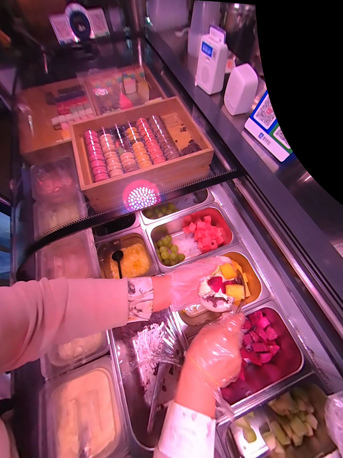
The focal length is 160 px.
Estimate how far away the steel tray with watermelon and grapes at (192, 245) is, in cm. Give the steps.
Opposite edges: (153, 249), (227, 223)
Real size ≈ 27.2 cm
Apparent size = √((227 - 153)² + (249 - 223)²) = 78 px
Distance from the camera = focal length · real size / apparent size = 160 · 27.2 / 78 = 55.8 cm
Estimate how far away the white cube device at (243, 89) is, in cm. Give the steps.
Opposite edges: (247, 63), (234, 115)
Real size ≈ 15.2 cm
Apparent size = √((247 - 234)² + (115 - 63)²) = 54 px
Distance from the camera = focal length · real size / apparent size = 160 · 15.2 / 54 = 45.0 cm
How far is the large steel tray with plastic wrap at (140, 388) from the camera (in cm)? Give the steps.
Opposite edges: (124, 326), (153, 449)
Real size ≈ 32.7 cm
Apparent size = √((153 - 124)² + (449 - 326)²) = 126 px
Distance from the camera = focal length · real size / apparent size = 160 · 32.7 / 126 = 41.5 cm
